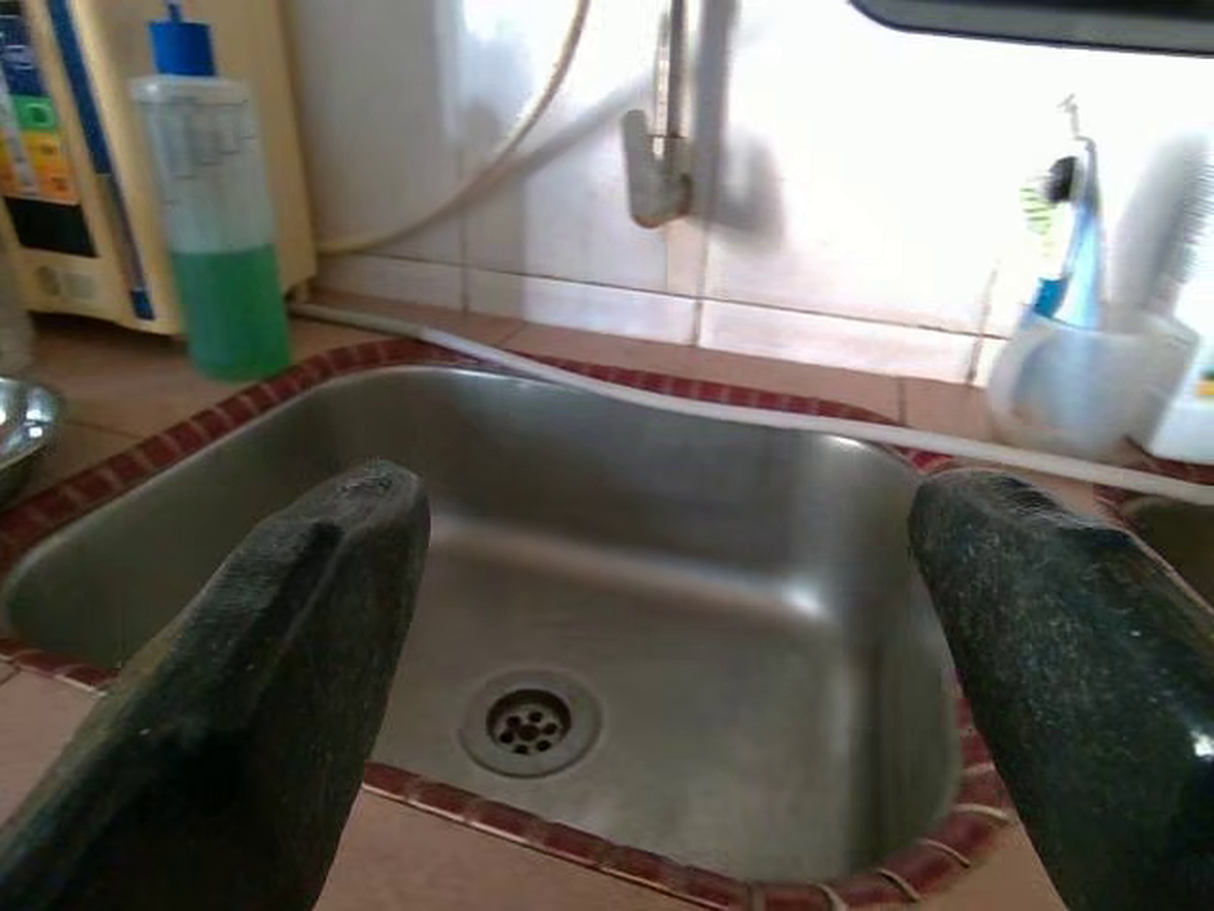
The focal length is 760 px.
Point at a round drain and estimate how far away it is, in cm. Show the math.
Location: (533, 722)
Opposite edges: (463, 724), (598, 724)
Apparent size = 598 - 463 = 135 px
True size ~ 7.8 cm
Depth = focal length * true size / apparent size = 760 * 7.8 / 135 = 43.9 cm
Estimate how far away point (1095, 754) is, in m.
0.065
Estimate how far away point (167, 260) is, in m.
0.447
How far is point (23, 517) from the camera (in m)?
0.331
